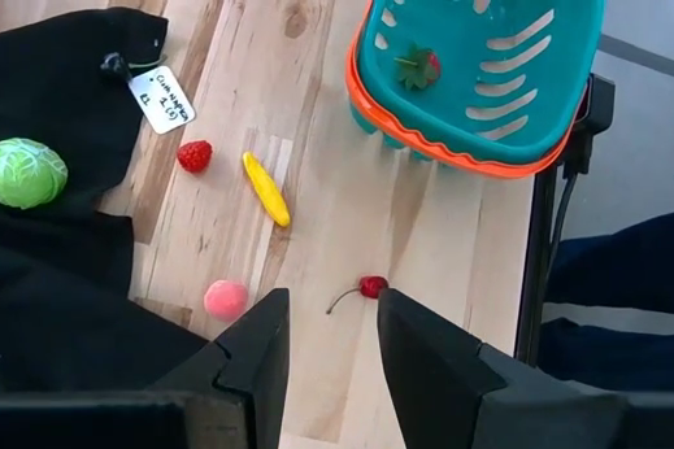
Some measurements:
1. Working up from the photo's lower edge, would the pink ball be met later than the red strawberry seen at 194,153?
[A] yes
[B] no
B
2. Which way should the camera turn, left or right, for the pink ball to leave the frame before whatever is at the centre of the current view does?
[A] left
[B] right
B
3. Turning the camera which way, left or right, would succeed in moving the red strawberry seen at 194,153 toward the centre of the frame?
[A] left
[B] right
A
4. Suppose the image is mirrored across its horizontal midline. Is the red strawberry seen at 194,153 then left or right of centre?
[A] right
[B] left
B
